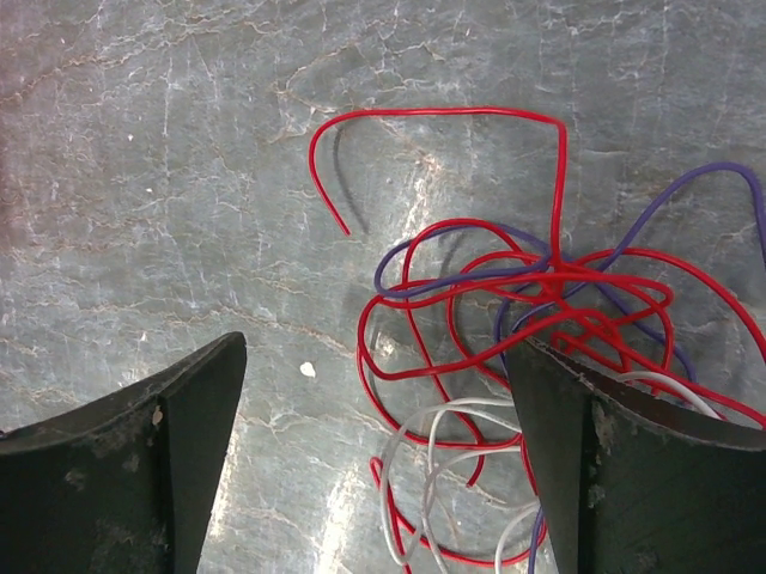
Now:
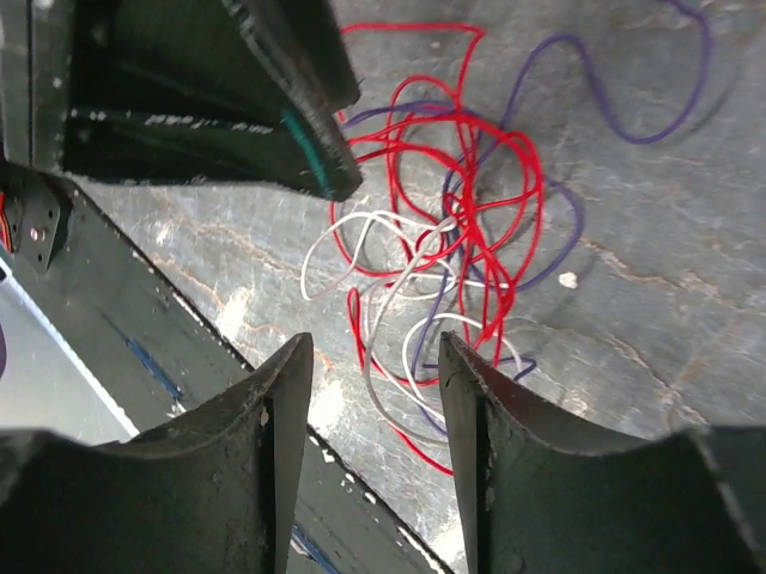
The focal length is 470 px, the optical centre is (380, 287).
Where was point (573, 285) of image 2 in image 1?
[312, 373]
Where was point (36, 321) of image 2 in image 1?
out of view
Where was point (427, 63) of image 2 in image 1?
[149, 207]
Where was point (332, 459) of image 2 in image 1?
out of view
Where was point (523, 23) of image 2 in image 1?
[201, 156]
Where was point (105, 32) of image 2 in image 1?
out of view
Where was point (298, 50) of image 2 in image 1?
moved
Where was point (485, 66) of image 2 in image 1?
[187, 199]
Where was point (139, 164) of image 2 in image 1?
moved
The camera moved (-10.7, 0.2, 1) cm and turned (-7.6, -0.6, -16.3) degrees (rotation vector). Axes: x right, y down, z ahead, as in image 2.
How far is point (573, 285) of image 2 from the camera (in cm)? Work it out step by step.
Same point in image 1: (312, 373)
Lens distortion: small
Without the rotation = (312, 373) rotated by (7.6, 0.6, 16.3) degrees = (305, 289)
Disparity in x = 305 - 573 = -268 px
Pixels from centre = 305 - 380 = -75 px
Depth = (focal length * move right - pixels from centre * move ahead) / disparity = (470 * (-10.7) - (-75) * 1) / (-268) = (-5029 - (-75)) / (-268) = -4954 / (-268) = 18.5 cm
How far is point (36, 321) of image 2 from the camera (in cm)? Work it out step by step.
Same point in image 1: out of view, so can't triangulate
Depth by eye: about 38.9 cm
